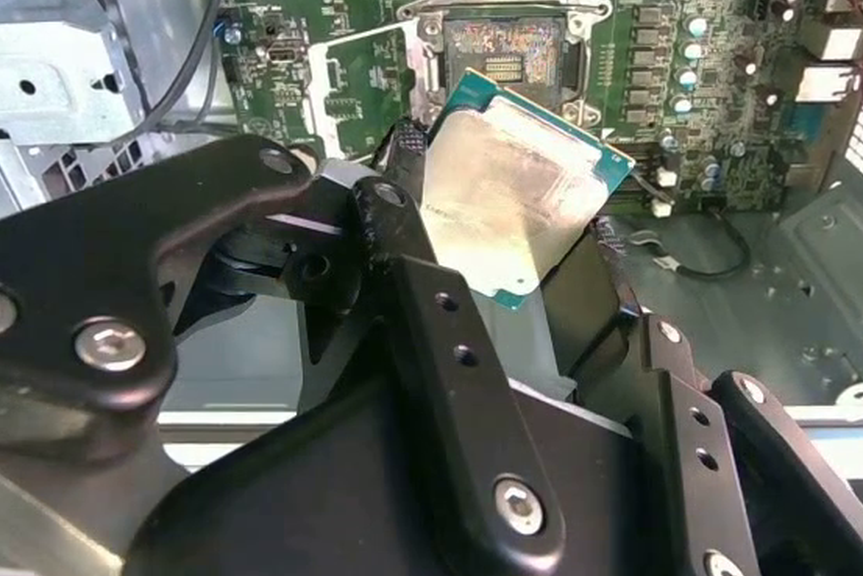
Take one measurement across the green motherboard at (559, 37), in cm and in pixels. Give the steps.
Real size ~ 28.4 cm
Opposite edges: (220, 37), (801, 37)
Apparent size = 801 - 220 = 581 px
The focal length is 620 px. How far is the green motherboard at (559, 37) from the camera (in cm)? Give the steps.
Distance = focal length * real size / apparent size = 620 * 28.4 / 581 = 30.3 cm
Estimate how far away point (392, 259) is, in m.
0.09
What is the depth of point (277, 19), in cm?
30.1
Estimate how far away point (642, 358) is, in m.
0.11
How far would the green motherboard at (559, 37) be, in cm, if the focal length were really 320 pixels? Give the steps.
Distance = focal length * real size / apparent size = 320 * 28.4 / 581 = 15.6 cm
